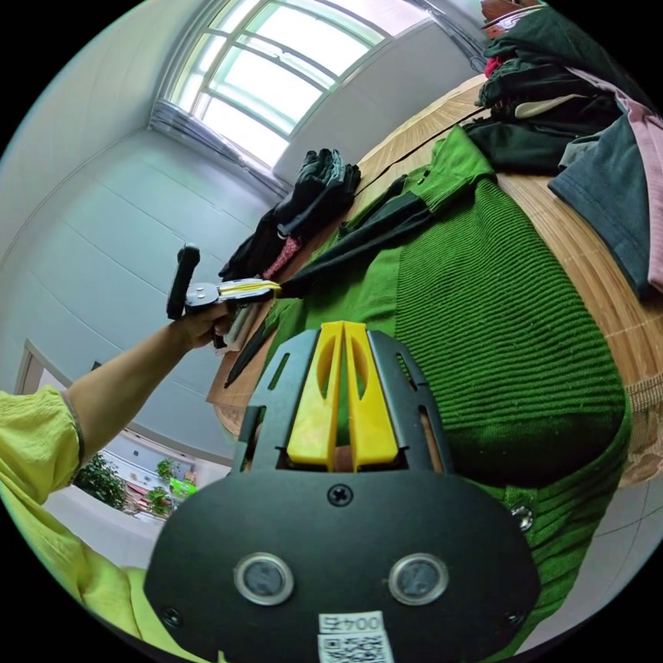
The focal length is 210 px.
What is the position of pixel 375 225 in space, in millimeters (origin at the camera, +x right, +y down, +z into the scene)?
(85, -208, 382)

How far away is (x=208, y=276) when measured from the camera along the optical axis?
2041 millimetres

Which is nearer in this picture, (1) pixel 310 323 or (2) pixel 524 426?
(2) pixel 524 426

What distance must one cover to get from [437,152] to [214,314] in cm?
54.5

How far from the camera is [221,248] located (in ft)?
7.174

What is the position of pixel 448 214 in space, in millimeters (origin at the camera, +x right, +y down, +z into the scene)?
(182, -186, 276)

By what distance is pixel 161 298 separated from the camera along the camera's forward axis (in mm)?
1677

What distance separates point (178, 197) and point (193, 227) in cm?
54.4

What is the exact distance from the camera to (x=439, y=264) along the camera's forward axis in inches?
9.51

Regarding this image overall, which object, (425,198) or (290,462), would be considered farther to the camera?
(425,198)

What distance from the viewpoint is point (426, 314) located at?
0.226 metres

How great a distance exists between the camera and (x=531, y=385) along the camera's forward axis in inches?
4.11

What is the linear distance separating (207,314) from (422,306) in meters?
0.331

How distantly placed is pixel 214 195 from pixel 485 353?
3.231 metres

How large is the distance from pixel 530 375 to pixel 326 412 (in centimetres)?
14.8

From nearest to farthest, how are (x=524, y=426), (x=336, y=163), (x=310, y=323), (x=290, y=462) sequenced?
1. (x=290, y=462)
2. (x=524, y=426)
3. (x=310, y=323)
4. (x=336, y=163)

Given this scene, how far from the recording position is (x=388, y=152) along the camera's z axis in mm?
833

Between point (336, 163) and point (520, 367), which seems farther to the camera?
point (336, 163)

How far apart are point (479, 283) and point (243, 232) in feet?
9.281

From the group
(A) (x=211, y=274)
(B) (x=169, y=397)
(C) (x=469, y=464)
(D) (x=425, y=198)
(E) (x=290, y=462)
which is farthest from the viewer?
(A) (x=211, y=274)

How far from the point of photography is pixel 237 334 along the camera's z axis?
1082 mm

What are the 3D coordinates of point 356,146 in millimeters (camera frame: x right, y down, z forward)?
(243, -2089, 1866)

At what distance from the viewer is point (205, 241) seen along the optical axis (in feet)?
6.808
